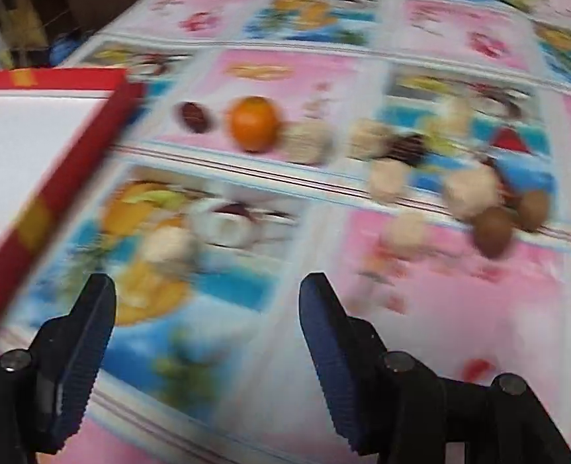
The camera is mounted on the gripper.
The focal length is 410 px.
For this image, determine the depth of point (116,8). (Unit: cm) 136.8 centimeters
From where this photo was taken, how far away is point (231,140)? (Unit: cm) 26.1 centimeters
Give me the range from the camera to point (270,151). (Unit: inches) 9.9 inches
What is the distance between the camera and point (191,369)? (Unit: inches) 6.7 inches
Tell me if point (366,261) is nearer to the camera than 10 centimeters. no
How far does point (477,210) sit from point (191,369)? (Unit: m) 0.155 meters
